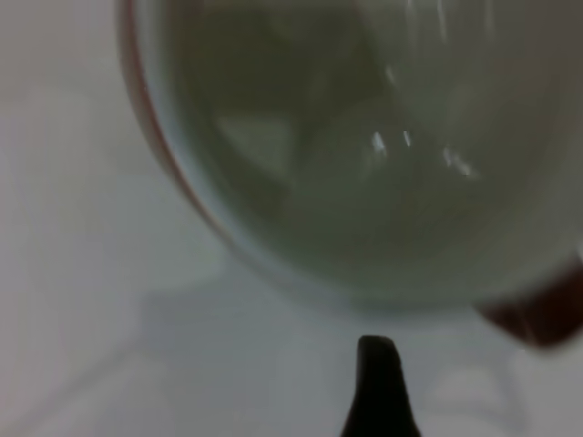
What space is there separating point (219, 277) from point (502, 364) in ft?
0.317

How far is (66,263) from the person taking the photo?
0.476 ft

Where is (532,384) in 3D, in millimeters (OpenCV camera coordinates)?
(81, 53, 184)

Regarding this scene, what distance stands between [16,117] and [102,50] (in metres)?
0.026

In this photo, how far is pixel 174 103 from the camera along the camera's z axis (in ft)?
0.464

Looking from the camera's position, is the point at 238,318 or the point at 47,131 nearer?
the point at 47,131

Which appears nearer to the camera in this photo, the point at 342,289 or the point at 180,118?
the point at 180,118

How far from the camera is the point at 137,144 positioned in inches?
5.50

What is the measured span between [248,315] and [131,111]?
6.4cm

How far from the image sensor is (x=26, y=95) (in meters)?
0.132

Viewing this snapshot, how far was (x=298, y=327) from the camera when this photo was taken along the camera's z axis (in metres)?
0.163

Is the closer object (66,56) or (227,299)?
(66,56)

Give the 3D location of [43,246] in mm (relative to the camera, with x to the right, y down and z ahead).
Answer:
(-62, 6, 143)

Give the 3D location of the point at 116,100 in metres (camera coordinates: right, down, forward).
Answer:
(-0.042, -0.030, 0.136)

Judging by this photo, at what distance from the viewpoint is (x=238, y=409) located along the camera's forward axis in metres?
0.167

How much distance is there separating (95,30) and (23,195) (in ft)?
0.144

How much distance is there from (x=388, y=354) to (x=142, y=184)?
7.5 centimetres

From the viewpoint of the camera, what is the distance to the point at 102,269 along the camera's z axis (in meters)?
0.147

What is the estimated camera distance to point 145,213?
145 millimetres

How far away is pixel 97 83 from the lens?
13.4cm
